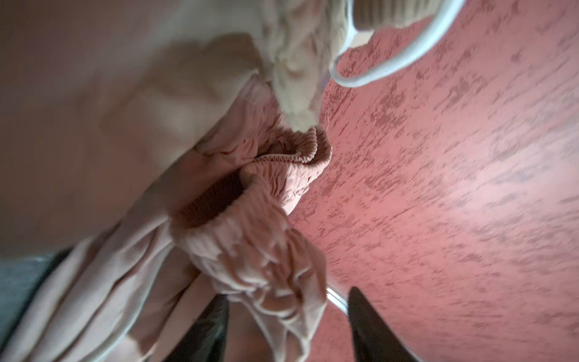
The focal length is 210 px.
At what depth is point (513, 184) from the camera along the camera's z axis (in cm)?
32.1

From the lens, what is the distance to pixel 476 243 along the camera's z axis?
41.1cm

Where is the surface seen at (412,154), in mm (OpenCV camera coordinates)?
(224, -46, 377)

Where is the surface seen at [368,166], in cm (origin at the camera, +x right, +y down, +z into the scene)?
(16.8, -2.9, 44.5)

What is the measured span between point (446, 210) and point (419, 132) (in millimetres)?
166

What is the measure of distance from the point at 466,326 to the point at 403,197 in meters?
0.448

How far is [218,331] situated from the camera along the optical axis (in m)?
0.078

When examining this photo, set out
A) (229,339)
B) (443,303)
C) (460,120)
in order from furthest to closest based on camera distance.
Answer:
(443,303) → (460,120) → (229,339)

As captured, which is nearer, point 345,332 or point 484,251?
point 484,251

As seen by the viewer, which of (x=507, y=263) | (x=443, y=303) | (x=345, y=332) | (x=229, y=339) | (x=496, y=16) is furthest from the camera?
(x=345, y=332)

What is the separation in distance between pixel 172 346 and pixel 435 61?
1.292 feet

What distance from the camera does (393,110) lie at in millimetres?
353

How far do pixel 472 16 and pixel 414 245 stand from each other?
42.4 centimetres

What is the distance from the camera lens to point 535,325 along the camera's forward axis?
1.489 feet

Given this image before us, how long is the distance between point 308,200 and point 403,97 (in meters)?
0.365

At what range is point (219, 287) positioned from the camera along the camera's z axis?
8.3cm

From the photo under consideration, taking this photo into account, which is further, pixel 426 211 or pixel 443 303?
pixel 443 303

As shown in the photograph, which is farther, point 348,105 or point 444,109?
point 348,105

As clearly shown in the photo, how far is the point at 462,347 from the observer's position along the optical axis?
0.646m

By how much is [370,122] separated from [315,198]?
0.897 ft

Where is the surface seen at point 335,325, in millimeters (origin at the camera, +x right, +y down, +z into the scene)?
(199, 589, 905)

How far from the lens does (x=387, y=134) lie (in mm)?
383

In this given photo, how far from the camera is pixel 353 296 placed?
87mm
